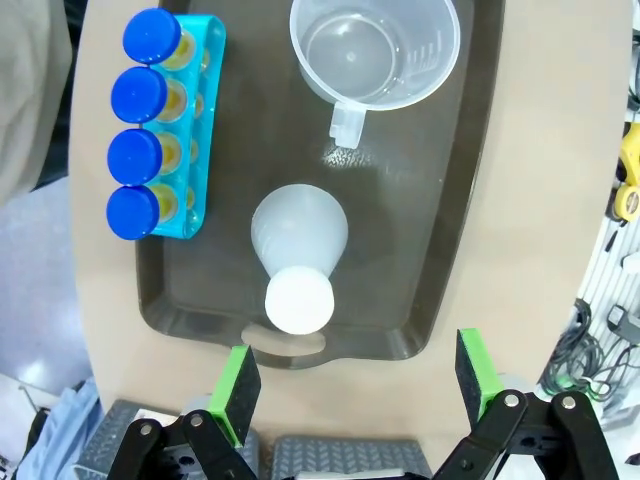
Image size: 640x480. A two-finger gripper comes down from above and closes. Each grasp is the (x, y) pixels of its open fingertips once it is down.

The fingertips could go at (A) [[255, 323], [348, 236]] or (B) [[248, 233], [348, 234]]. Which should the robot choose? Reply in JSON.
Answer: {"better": "A", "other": "slips"}

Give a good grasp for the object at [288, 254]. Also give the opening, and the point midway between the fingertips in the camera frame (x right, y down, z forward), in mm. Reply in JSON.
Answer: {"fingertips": [[249, 266], [347, 264]], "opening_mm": 59, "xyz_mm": [-14, 12, 216]}

